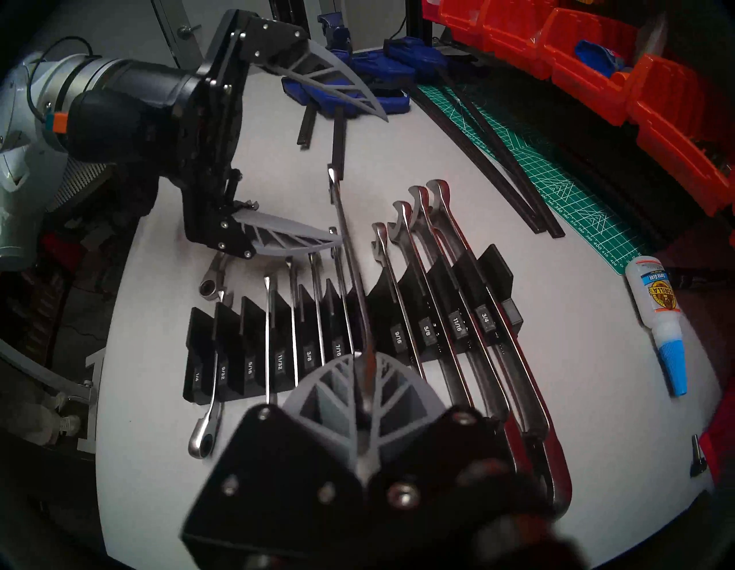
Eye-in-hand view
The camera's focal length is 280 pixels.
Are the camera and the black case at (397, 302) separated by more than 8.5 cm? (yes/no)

yes

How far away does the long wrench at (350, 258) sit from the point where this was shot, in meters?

Estimated at 0.216 m.

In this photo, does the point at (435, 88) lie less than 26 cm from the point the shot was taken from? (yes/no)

no

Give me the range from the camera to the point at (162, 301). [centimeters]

I'd say 23.3 cm.

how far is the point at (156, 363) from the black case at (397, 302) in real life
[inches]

About 7.6 in, straight-line.

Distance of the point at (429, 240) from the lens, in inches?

Depth: 8.4 in.

